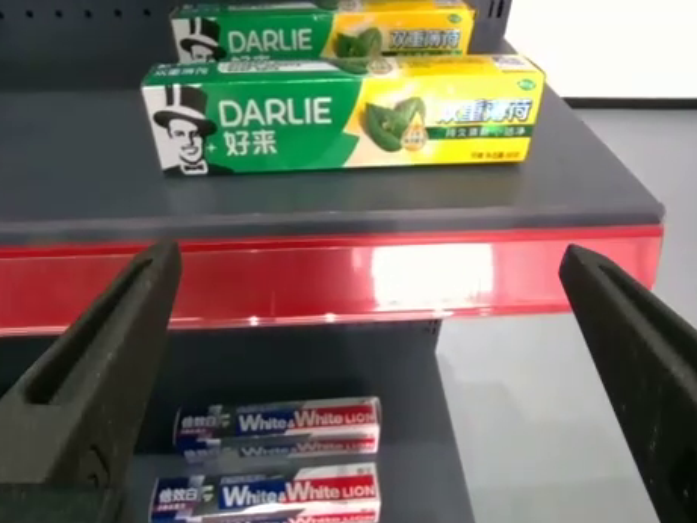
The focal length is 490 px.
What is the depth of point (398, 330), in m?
0.697
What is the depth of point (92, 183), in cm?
24.5
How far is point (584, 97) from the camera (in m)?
2.390
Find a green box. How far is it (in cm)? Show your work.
Position in the image: (342, 112)
Edge pixels: (150, 120), (538, 104)
Apparent span = √((538 − 150)² + (120 − 104)²) = 388 px
Actual span ≈ 18.9 cm
Depth = focal length × actual span ÷ apparent span = 490 × 18.9 ÷ 388 = 23.9 cm
